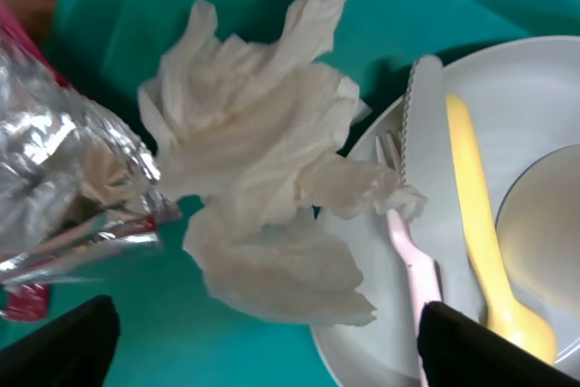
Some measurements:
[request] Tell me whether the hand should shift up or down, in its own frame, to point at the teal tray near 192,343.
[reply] down
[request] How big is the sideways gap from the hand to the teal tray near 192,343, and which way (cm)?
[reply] left: 3.6 cm
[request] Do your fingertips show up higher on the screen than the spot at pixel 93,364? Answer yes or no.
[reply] yes
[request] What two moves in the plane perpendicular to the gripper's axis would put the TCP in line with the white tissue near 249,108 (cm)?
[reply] left: 0.6 cm; up: 4.2 cm
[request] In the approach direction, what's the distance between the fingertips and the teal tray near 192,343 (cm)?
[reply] 5.4 cm
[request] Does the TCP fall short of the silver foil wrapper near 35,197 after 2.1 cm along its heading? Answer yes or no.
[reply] yes
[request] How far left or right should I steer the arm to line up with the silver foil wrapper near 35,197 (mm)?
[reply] left: 78 mm
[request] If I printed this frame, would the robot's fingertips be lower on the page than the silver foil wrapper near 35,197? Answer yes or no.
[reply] yes
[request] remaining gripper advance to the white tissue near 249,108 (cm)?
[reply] 4.8 cm
